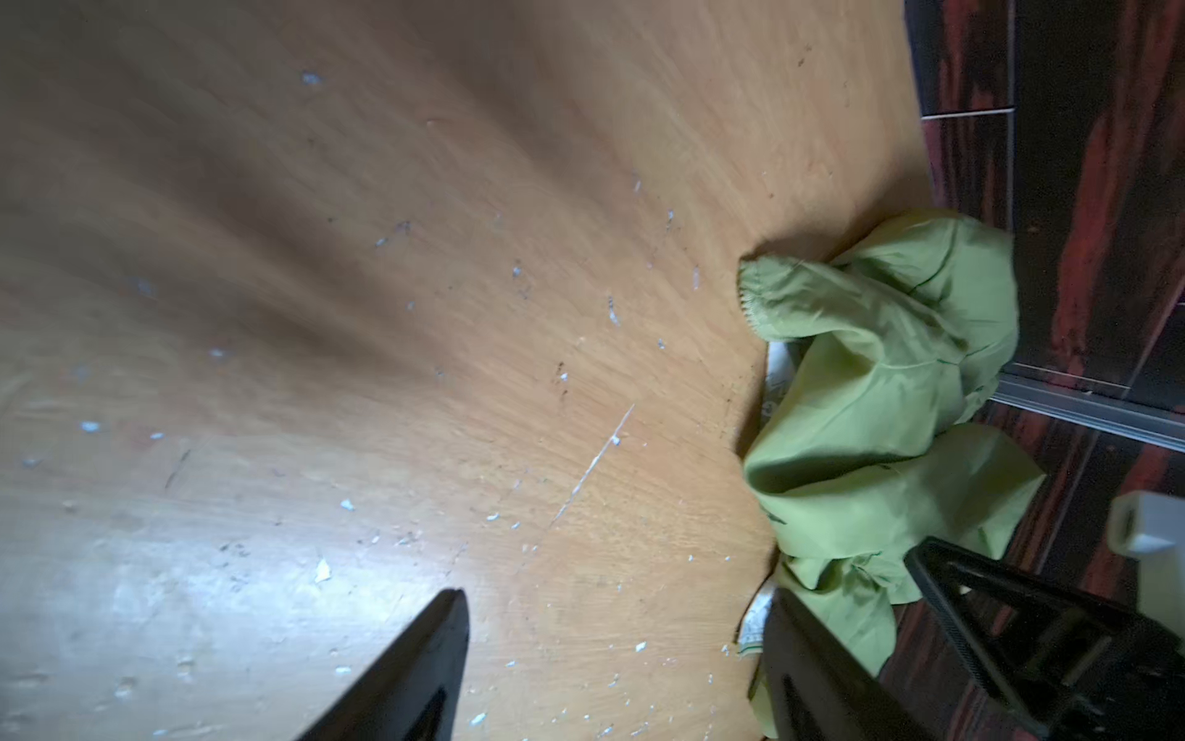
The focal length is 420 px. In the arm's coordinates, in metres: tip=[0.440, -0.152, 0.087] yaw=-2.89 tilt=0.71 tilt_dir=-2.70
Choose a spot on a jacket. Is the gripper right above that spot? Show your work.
Jacket: pixel (884, 359)
Spot straight below the gripper: (468, 470)
Offset right in the picture ≈ 0.204 m
Offset up in the picture ≈ 0.014 m
Picture right, in the arm's axes = (cos(yaw), sin(yaw)) = (cos(-2.89), sin(-2.89)) = (-0.969, -0.249)
Picture up, in the arm's axes = (-sin(yaw), cos(yaw)) = (0.249, -0.969)
Move = offset right × picture right + offset up × picture up = 0.204 × (-0.969, -0.249) + 0.014 × (0.249, -0.969) = (-0.194, -0.064) m
Goal = tip + move = (0.440, -0.152) + (-0.194, -0.064) = (0.246, -0.216) m
Distance to move = √((-0.194)² + (-0.064)²) = 0.204 m
Lined up (within 0.02 m)? 0.204 ≥ 0.02, so no
